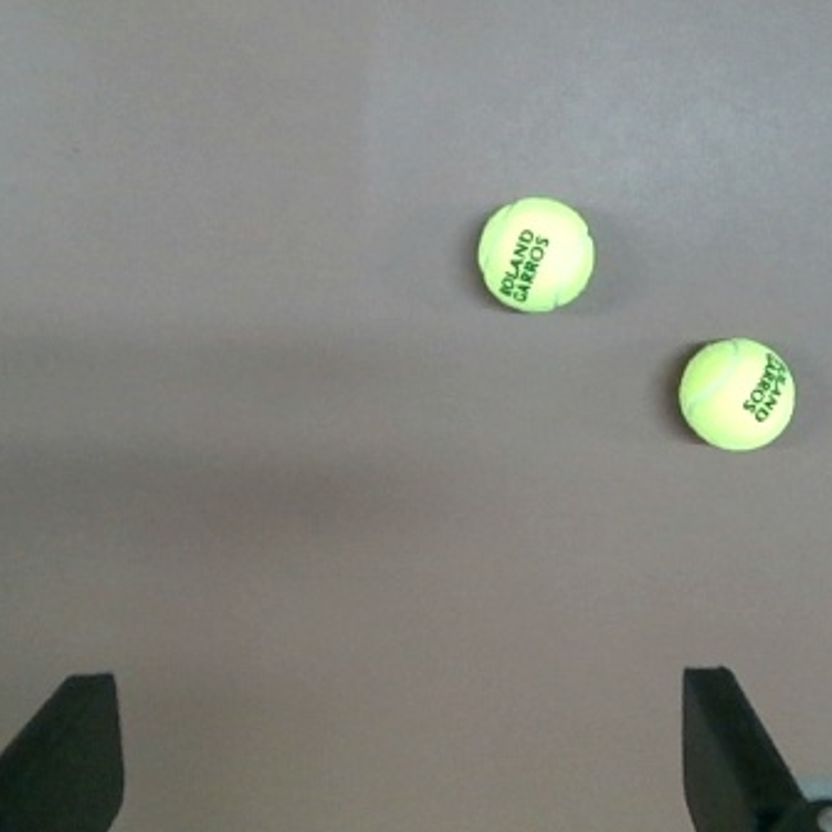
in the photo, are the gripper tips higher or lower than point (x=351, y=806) The gripper tips are higher in the photo.
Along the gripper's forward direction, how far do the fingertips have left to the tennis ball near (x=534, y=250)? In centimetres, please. Something like 39.1 centimetres.
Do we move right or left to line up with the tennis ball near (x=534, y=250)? Hmm, right.
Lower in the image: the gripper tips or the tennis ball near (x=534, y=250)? In the image, the gripper tips appear lower than the tennis ball near (x=534, y=250).
